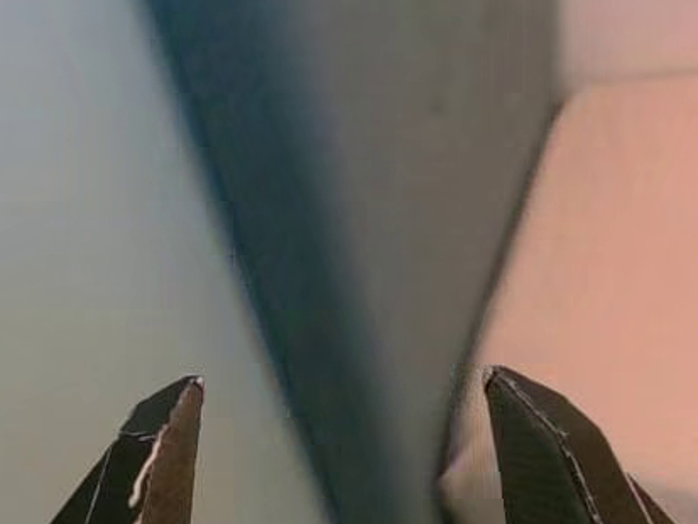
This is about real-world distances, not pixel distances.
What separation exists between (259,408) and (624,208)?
566 millimetres

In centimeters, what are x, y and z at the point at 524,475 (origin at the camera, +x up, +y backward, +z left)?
(-3.0, -9.7, -2.4)

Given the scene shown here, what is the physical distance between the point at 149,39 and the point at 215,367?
21.1cm

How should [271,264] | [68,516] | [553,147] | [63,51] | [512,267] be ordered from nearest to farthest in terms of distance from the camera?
[68,516], [63,51], [271,264], [512,267], [553,147]

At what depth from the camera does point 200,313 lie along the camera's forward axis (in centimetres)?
44.3

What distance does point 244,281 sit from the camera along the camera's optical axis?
480 millimetres

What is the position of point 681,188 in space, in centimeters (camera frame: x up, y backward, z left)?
(9.0, -88.7, -41.0)

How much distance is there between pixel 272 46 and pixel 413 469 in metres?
0.327

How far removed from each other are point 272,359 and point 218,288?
8.1 centimetres

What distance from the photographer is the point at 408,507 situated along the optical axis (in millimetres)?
535

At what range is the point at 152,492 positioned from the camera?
8.1 cm

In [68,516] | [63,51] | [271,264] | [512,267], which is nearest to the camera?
[68,516]

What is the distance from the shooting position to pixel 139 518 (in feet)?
0.247

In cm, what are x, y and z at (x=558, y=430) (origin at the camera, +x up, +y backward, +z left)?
(-2.2, -9.0, -2.7)

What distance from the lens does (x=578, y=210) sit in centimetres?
87.8

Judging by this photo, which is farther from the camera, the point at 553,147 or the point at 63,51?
the point at 553,147

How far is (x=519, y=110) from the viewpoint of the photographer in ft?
2.950

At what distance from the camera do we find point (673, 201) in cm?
86.5

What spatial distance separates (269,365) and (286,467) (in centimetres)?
9.0

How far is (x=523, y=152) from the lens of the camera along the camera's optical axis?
92.2 cm

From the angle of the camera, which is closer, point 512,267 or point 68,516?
point 68,516

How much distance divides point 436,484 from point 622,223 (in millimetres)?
433
